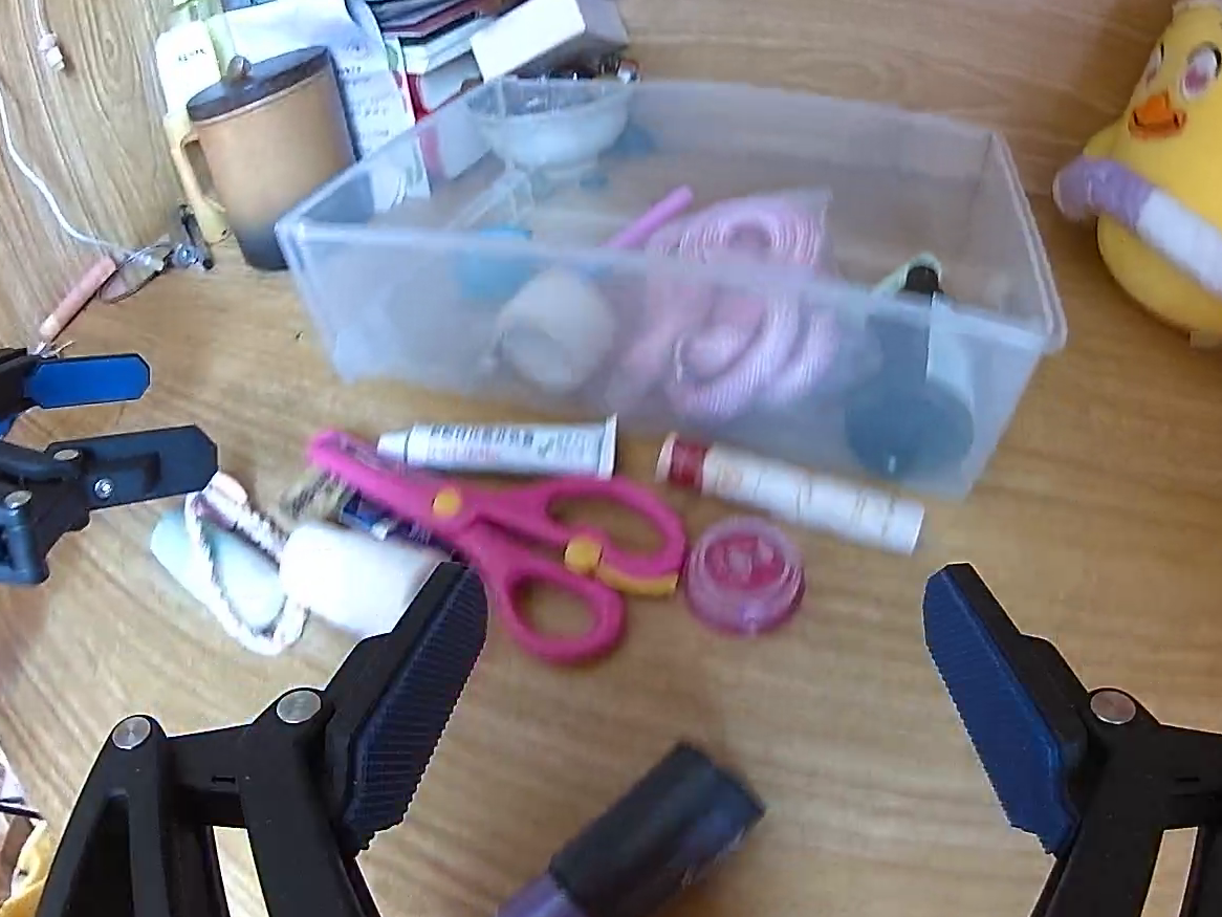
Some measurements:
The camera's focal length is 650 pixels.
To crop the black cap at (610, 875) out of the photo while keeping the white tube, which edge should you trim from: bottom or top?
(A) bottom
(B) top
(A)
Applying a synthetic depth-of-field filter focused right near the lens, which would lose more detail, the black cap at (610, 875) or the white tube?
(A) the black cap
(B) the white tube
(B)
